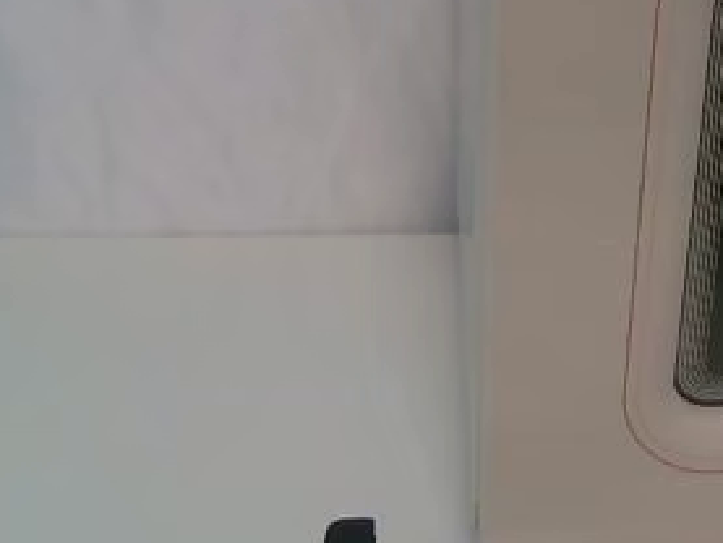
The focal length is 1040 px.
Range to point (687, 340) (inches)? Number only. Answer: 11.0
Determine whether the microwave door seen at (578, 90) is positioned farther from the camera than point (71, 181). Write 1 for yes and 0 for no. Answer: 0
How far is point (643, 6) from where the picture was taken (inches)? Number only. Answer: 9.1
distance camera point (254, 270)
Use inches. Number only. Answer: 21.8
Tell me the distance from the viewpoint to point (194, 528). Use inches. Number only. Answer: 15.3
